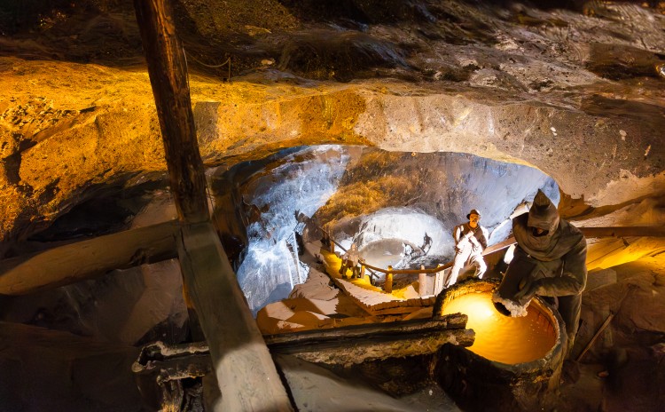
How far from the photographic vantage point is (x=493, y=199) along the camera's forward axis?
15484mm

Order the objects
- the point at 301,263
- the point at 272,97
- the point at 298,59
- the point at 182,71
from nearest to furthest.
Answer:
the point at 182,71, the point at 298,59, the point at 272,97, the point at 301,263

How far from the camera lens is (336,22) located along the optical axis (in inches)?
97.3

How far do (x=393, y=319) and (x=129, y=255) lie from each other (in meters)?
3.66

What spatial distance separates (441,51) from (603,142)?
4.00 m

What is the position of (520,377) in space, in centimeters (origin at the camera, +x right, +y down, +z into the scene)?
(138, 125, 254)

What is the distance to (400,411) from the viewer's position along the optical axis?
214 cm

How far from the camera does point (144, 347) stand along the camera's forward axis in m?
2.34

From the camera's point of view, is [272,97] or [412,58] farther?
[272,97]

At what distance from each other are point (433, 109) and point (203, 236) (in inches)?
171

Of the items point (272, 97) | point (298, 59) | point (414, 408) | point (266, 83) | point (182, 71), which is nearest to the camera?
point (414, 408)

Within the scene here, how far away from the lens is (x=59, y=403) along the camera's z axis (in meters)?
2.90

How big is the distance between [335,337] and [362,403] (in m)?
0.59

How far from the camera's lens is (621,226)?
5.55 metres

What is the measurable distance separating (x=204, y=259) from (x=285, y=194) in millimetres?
10121

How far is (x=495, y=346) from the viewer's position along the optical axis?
3.39m

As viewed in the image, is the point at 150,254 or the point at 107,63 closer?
the point at 107,63

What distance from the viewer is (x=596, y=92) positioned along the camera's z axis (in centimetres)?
344

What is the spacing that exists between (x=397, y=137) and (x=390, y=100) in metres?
0.66

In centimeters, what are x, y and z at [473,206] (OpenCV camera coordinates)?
(636, 2, 1569)

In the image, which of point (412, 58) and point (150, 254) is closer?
point (412, 58)

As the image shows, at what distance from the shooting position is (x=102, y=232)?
685cm

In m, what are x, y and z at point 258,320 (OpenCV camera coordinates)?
(-1.38, 2.12, 6.48)
